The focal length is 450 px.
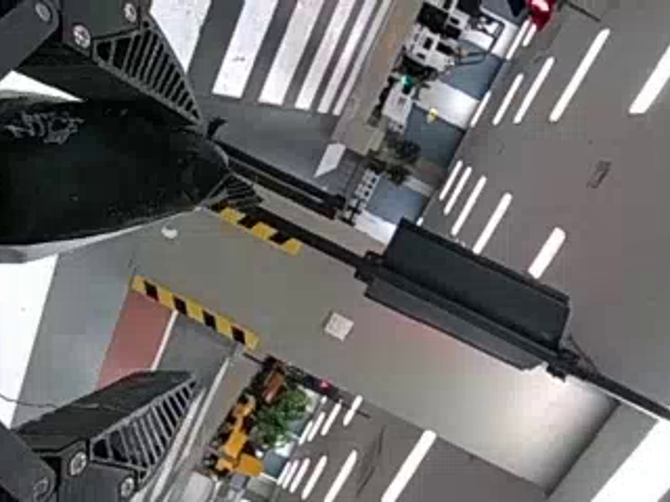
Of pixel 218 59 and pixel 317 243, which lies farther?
pixel 218 59

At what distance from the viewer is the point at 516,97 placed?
8.673 m

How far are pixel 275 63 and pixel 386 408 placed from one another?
2.311 m

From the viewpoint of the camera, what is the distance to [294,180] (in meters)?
2.695

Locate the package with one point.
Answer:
[91,178]

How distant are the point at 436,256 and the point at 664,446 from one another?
4.698ft

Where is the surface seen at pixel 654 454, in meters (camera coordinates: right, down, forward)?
(1.452, 0.931, 1.960)

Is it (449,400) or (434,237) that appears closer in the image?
(434,237)

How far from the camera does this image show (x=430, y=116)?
12654 mm

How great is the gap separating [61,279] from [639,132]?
405.7 centimetres

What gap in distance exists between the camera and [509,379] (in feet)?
7.709

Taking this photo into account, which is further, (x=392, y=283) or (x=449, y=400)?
(x=449, y=400)

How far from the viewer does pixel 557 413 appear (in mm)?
2364

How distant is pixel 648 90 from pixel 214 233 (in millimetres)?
3684

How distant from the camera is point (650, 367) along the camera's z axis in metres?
2.244

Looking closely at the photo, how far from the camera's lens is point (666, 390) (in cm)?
208.5

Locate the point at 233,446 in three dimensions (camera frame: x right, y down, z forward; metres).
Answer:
(-1.899, 3.702, 8.676)

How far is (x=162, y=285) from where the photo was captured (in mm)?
2549
